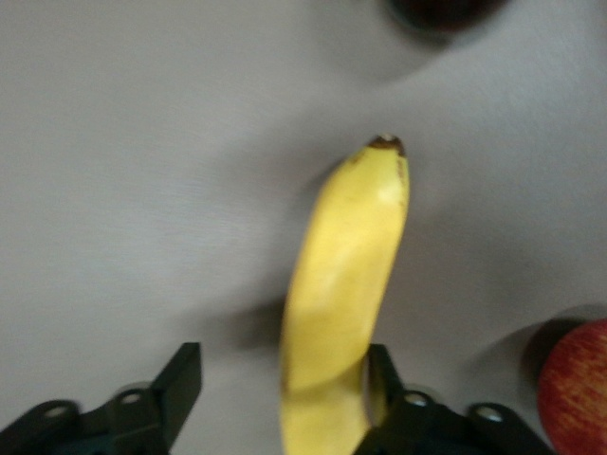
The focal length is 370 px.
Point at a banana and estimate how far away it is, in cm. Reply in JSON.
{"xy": [340, 277], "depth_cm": 13.7}
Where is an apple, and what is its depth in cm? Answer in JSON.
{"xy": [572, 383], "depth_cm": 14.1}
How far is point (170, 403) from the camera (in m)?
0.120
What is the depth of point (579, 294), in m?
0.172
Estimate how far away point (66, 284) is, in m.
0.177
